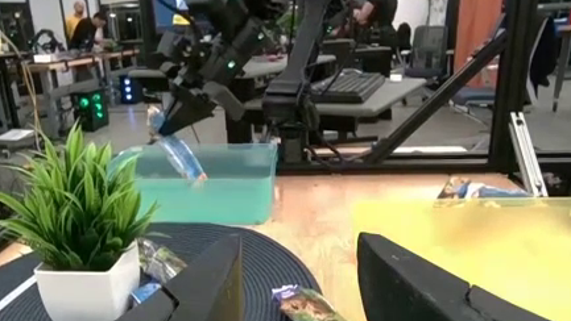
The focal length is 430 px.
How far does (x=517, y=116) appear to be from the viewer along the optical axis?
0.74m

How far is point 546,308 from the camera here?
39.7 cm

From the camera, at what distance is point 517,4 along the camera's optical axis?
690 millimetres

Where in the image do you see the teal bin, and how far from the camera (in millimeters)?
[226, 187], 574 millimeters

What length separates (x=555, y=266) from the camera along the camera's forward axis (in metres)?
0.46

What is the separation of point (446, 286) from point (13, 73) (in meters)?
4.45

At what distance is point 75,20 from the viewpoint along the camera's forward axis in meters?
4.35

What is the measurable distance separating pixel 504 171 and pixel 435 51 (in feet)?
12.18

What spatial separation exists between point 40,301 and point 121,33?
4718 mm

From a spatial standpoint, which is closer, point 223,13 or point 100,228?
point 100,228

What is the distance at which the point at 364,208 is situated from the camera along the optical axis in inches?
18.86

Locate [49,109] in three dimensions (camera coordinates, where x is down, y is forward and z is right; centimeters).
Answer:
(-47.8, 387.0, -222.3)

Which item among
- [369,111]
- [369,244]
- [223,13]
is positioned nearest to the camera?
[369,244]

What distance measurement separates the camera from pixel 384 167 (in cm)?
78.8

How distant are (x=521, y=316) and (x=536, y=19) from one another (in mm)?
765

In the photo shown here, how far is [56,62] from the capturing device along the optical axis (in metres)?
3.52

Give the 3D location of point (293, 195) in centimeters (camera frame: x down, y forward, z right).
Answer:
(5.7, 69.1, 1.1)

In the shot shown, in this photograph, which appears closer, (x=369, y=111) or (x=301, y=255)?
(x=301, y=255)
